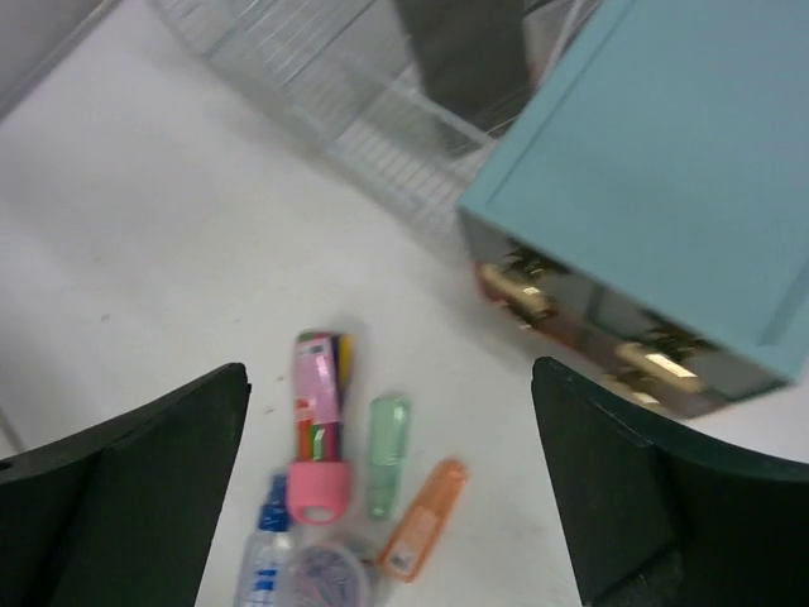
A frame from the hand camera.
Input: If the items were listed from top to bottom as they appear in the image, would the orange marker @ [417, 534] come after the green marker @ [388, 410]?
Output: yes
Input: With y measured upward from the image's bottom edge, which of the green marker @ [388, 410] or the orange marker @ [417, 534] comes first when sorting by y descending?
Output: the green marker
